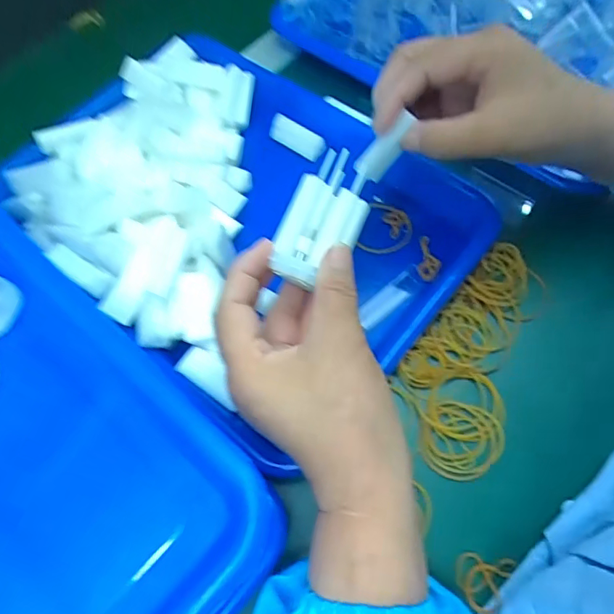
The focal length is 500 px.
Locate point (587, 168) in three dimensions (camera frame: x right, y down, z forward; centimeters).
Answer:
(18.0, -8.8, 31.8)

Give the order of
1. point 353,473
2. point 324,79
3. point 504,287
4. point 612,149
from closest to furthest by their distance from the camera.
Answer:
point 353,473 → point 612,149 → point 504,287 → point 324,79

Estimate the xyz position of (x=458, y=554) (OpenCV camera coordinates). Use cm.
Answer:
(8.6, 14.1, 28.4)

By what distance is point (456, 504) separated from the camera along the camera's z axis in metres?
0.294

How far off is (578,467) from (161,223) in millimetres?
307

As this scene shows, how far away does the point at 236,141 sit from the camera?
389mm

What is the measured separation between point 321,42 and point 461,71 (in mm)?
224

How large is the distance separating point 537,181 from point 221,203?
0.759ft

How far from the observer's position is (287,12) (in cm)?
45.1

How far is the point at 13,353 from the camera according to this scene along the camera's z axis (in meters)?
0.267

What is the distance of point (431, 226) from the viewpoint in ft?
1.292

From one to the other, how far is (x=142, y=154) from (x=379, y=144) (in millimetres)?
174

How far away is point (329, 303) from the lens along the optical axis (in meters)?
0.241

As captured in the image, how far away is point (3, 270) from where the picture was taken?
292mm

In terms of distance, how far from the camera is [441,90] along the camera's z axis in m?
0.293

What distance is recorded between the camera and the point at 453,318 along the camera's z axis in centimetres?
34.4

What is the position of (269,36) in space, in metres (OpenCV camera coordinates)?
(-0.036, -0.260, 0.479)

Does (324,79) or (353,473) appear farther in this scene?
(324,79)

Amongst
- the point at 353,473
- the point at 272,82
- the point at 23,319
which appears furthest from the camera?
the point at 272,82

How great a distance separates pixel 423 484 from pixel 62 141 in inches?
14.35

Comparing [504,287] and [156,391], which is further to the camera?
[504,287]

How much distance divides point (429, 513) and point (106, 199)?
29.4 centimetres

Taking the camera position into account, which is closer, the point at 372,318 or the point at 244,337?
the point at 244,337
